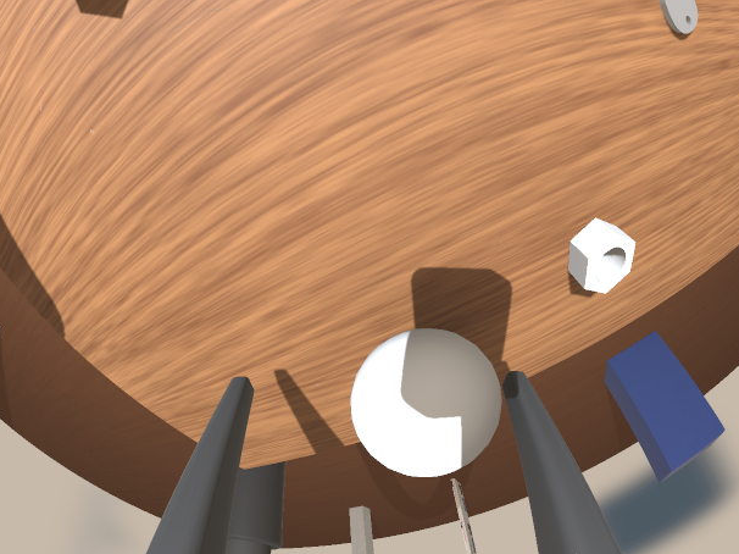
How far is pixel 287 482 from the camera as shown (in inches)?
82.37

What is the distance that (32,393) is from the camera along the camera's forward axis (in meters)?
1.445

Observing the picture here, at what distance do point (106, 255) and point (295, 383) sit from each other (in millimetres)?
101

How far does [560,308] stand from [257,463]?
21.2cm

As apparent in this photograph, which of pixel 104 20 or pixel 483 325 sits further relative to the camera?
pixel 483 325

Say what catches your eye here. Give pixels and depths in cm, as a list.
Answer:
- nut [593,249]: 10.6 cm
- ball [426,403]: 9.3 cm

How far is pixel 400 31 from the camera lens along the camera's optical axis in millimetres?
74

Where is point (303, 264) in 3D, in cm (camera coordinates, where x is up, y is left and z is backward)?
(0.4, 2.3, -11.4)

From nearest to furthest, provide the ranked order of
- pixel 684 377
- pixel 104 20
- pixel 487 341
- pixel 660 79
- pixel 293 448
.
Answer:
pixel 104 20, pixel 660 79, pixel 487 341, pixel 293 448, pixel 684 377

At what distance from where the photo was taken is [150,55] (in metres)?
0.068

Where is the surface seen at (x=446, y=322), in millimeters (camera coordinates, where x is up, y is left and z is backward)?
(-19, -32, -135)

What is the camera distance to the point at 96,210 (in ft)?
0.303

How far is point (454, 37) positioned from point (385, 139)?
0.037 metres

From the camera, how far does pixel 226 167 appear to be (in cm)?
9.2

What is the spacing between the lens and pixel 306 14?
0.069 meters

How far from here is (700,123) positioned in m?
0.086

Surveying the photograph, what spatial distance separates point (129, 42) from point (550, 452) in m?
0.174

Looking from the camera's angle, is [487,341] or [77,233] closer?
[77,233]
